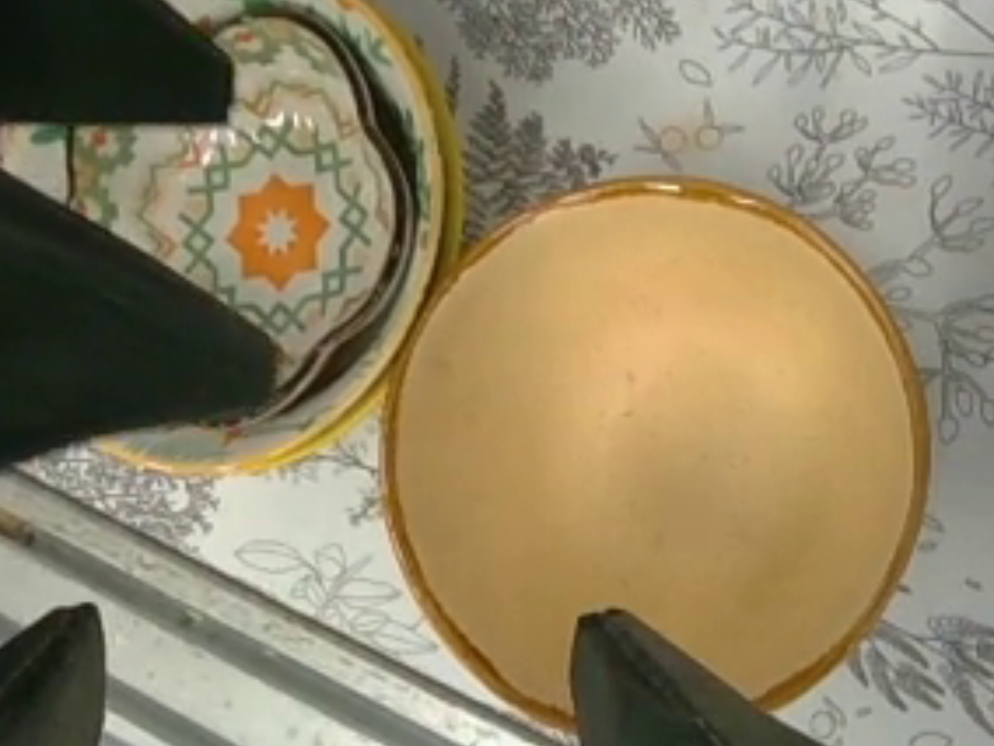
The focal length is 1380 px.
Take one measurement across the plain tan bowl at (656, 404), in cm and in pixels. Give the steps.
Actual span ≈ 11.0 cm
Edge pixels: (387, 476), (927, 421)
Span in the image = √((927 - 387)² + (476 - 421)²) = 543 px
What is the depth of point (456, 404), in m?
0.31
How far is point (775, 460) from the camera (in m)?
0.31
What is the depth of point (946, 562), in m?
0.31
